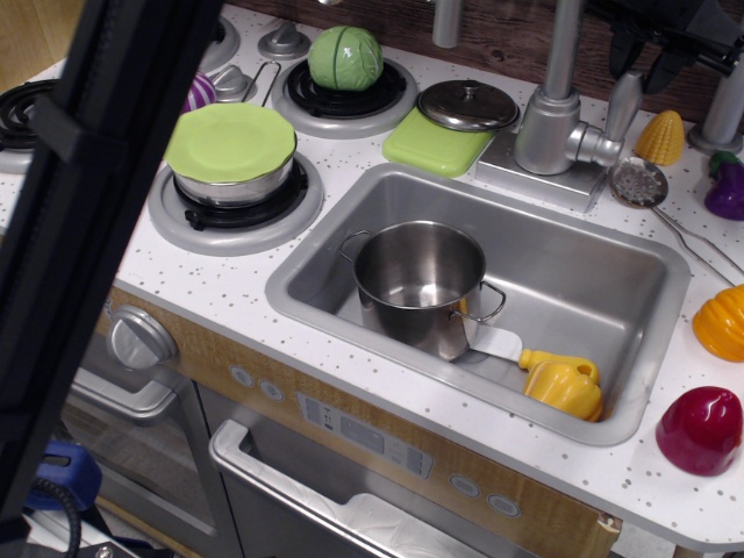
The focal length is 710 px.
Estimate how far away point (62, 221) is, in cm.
15.7
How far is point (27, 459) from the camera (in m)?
0.18
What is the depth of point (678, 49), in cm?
44.4
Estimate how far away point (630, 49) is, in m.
0.47
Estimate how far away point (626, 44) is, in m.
0.46
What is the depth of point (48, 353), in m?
0.17
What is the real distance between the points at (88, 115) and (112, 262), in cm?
3.7
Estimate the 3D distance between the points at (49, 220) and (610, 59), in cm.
42.4
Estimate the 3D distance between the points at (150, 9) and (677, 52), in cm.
39.0
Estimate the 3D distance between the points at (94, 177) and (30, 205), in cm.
1.9
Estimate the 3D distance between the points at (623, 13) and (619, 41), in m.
0.02
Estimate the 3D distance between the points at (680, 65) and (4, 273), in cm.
42.3
